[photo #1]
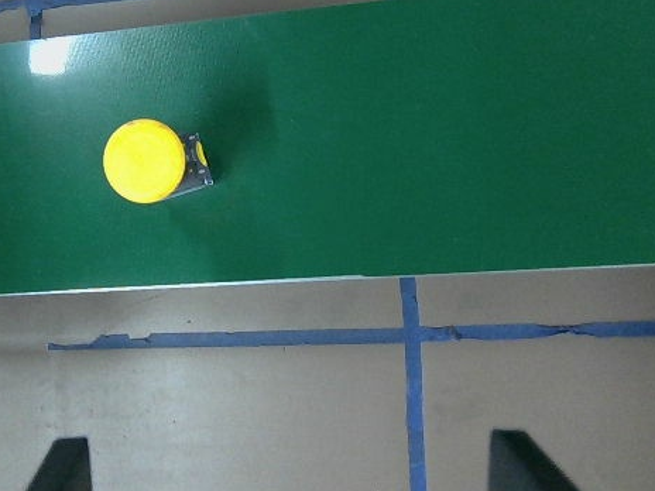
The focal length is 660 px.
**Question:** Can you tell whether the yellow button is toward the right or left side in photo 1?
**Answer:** Left

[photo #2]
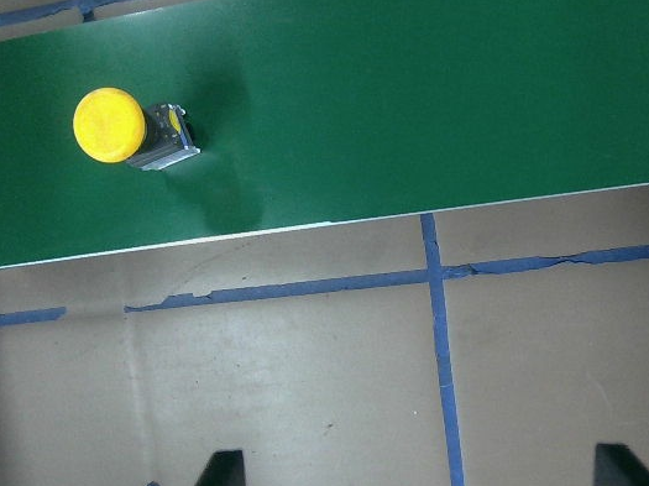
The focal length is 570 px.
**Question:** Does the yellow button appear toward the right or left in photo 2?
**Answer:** Left

